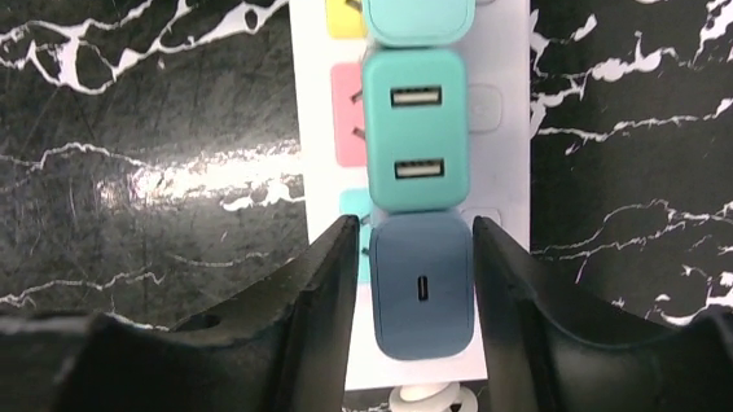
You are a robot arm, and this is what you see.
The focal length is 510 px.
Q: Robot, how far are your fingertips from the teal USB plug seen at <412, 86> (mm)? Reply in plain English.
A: 45 mm from the fingertips.
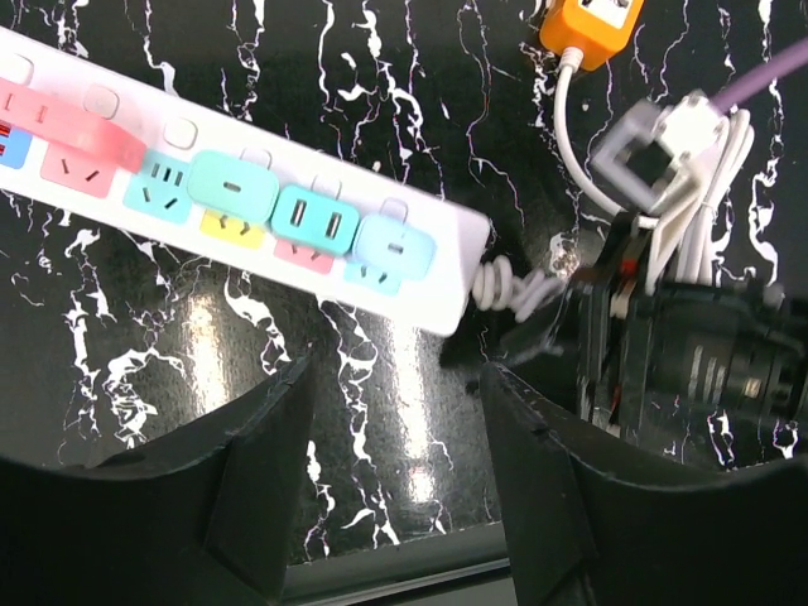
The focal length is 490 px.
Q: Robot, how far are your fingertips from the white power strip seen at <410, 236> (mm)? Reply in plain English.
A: 116 mm from the fingertips.
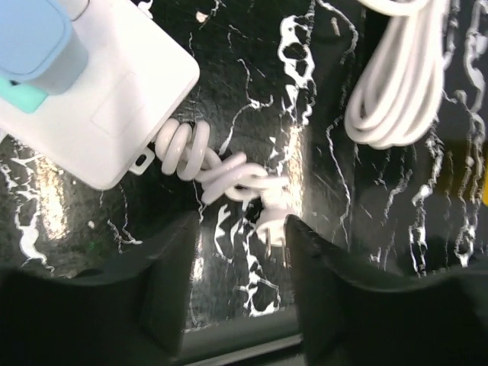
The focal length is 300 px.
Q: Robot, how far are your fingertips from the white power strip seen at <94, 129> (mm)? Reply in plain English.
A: 81 mm from the fingertips.
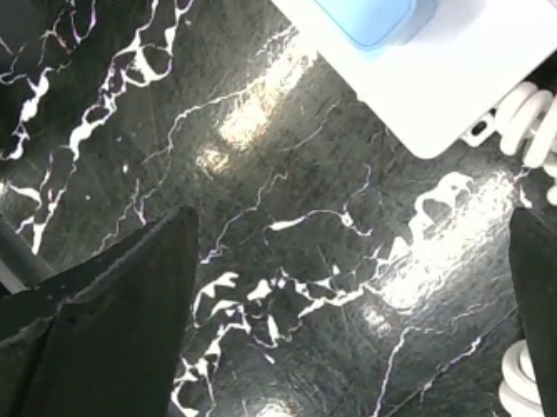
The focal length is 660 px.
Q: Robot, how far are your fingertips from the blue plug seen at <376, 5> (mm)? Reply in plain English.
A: 85 mm from the fingertips.
